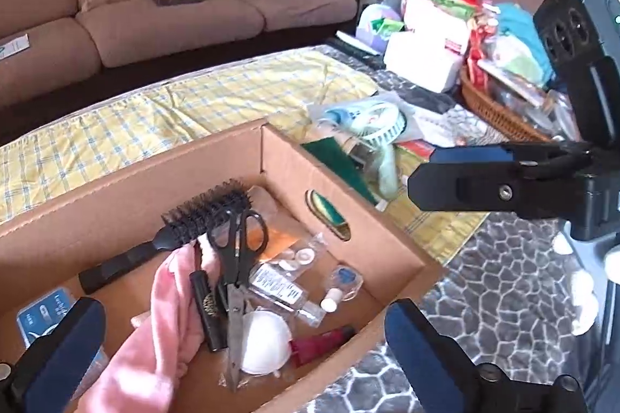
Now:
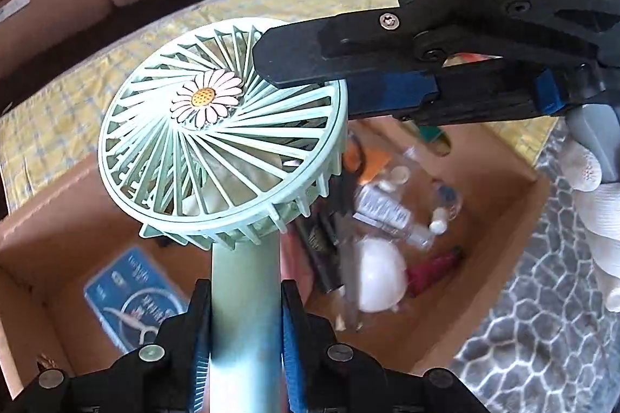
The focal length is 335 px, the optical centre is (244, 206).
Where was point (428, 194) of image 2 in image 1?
[329, 276]
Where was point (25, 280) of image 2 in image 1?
out of view
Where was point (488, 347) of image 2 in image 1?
out of view
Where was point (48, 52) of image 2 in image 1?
[36, 99]
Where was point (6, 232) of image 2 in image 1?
out of view
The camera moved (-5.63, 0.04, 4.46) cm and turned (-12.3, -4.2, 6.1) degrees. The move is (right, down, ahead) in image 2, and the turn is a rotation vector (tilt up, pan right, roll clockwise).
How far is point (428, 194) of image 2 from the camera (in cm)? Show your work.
Match in image 1: (329, 276)
Lens distortion: too large to triangulate
Depth ≈ 27.2 cm
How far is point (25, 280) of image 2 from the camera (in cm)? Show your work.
Match in image 1: out of view, so can't triangulate
Depth ≈ 22.1 cm
